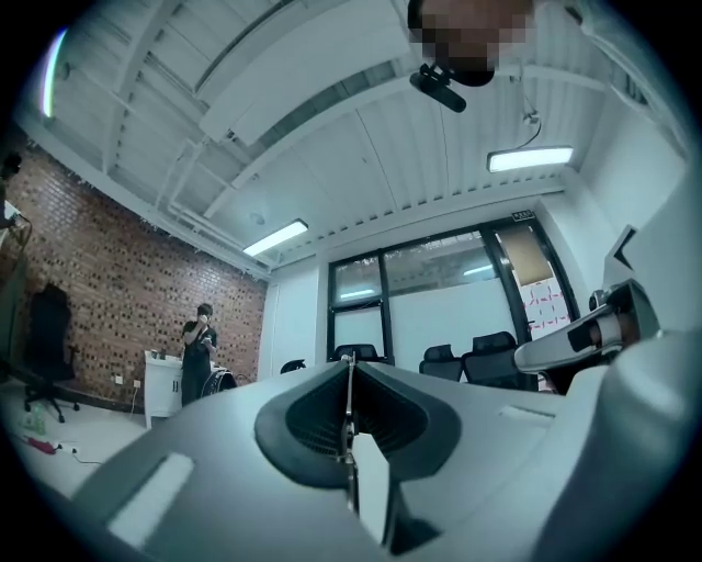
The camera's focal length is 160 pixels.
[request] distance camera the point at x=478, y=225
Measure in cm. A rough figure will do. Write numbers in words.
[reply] one hundred ninety-five centimetres
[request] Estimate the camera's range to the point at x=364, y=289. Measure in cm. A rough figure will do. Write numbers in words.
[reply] two hundred fifty-one centimetres
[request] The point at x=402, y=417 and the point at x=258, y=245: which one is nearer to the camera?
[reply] the point at x=402, y=417
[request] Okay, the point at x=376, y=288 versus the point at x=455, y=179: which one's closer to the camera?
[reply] the point at x=455, y=179
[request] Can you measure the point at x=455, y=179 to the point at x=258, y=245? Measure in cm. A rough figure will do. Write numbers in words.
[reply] two hundred seventy-three centimetres
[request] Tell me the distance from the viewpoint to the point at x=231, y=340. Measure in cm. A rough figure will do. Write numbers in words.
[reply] two hundred twenty-four centimetres
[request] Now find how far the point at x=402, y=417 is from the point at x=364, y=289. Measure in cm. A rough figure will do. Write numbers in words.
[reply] two hundred forty-five centimetres
